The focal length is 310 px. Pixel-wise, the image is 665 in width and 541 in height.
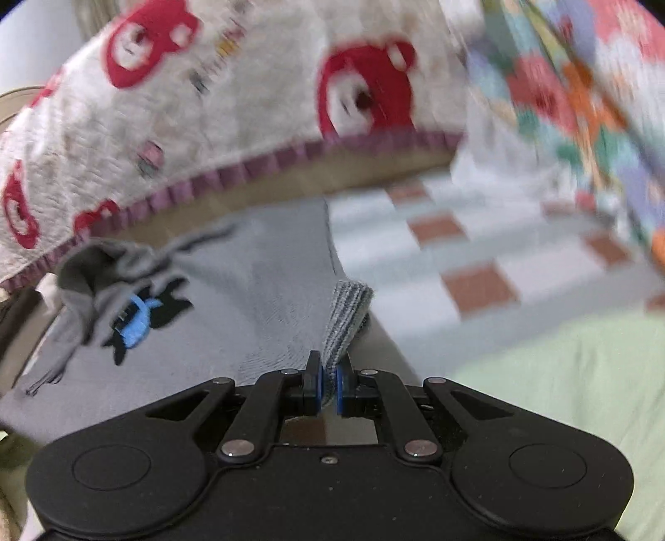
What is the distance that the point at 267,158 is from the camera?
0.530 m

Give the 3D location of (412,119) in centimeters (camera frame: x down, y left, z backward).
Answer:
(-30.7, -14.9, -48.7)

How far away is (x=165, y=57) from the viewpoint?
42.3cm

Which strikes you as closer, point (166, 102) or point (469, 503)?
point (469, 503)

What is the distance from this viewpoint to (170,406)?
0.243 ft

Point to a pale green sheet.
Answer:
(561, 375)

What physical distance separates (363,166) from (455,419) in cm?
52.8

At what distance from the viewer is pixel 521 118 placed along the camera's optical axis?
400mm

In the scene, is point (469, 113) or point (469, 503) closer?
point (469, 503)

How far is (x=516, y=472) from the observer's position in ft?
0.145

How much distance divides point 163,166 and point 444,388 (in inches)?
25.26

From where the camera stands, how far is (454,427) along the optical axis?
0.220 feet

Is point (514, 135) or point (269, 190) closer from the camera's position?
point (514, 135)

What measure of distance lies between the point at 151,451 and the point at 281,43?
23.89 inches

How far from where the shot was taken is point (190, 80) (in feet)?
1.475

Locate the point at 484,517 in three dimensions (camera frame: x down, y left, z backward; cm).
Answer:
(3.8, -2.6, -3.7)

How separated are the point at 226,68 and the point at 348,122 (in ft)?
0.836

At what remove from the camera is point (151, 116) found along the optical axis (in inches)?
18.72

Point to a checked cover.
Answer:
[449,250]
